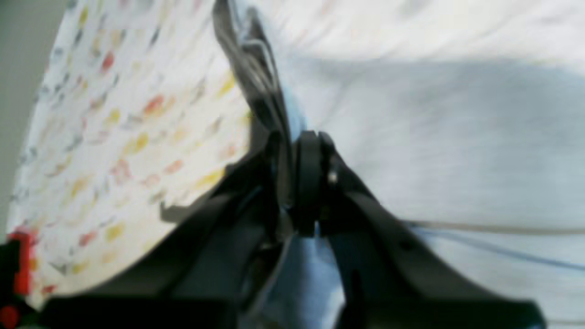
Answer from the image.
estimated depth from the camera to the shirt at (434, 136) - 161 millimetres.
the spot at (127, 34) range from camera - 216 millimetres.
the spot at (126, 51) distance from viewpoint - 214 millimetres.
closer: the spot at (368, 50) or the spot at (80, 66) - The spot at (368, 50).
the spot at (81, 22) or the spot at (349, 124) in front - The spot at (349, 124).
